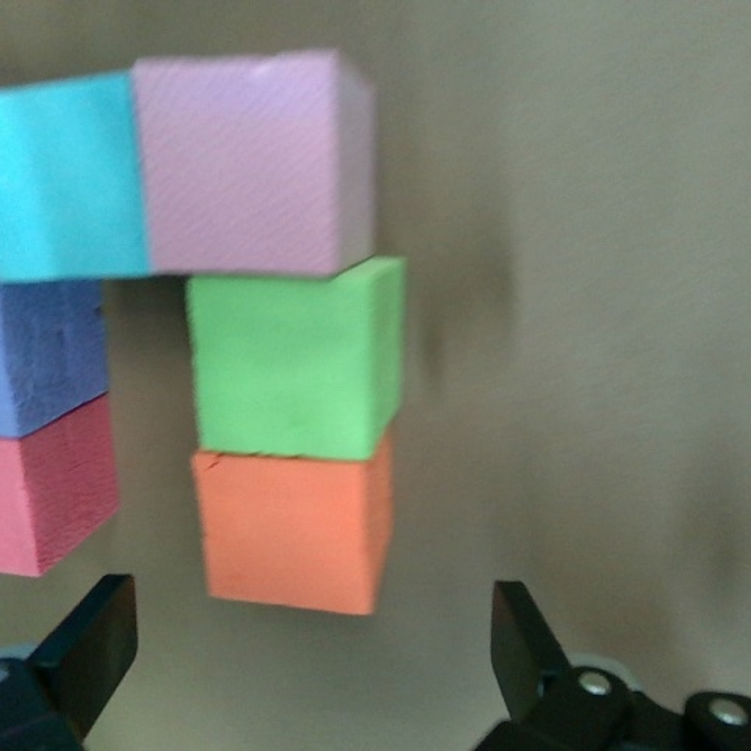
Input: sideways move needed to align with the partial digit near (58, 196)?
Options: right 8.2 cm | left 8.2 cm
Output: left 8.2 cm
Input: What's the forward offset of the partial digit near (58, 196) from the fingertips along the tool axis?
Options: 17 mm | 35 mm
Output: 35 mm
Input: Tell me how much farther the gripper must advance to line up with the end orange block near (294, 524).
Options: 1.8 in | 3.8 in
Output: 1.8 in
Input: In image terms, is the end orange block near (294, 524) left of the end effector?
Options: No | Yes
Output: Yes
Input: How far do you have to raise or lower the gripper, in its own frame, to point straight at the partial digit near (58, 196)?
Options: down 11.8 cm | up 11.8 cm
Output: up 11.8 cm
